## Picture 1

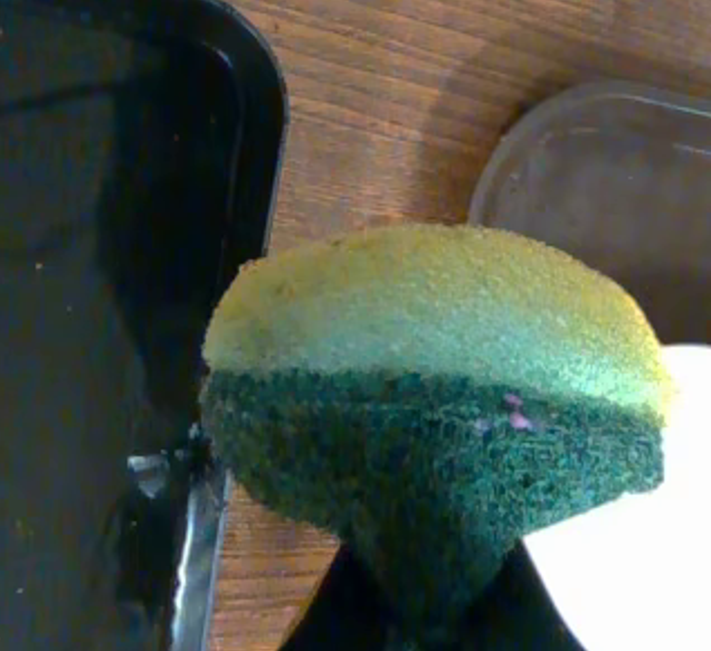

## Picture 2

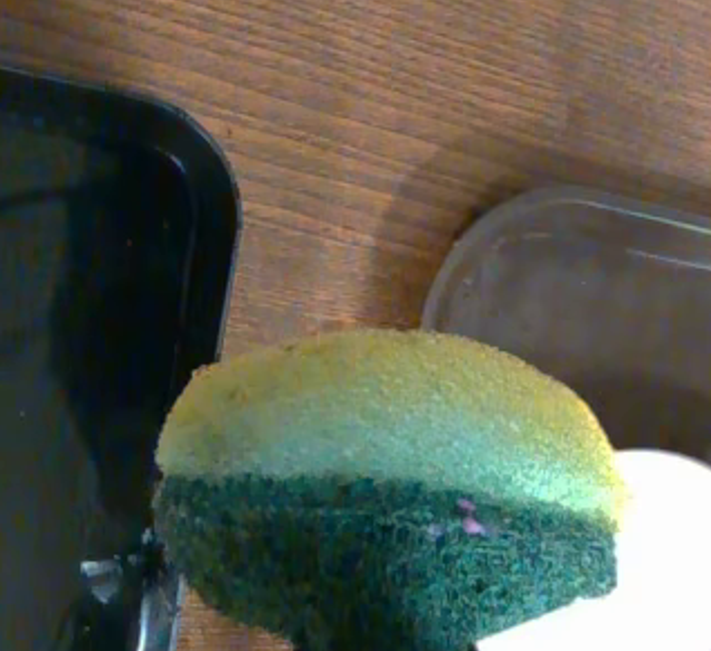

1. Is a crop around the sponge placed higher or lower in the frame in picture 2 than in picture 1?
lower
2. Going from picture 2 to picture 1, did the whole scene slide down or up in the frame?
up
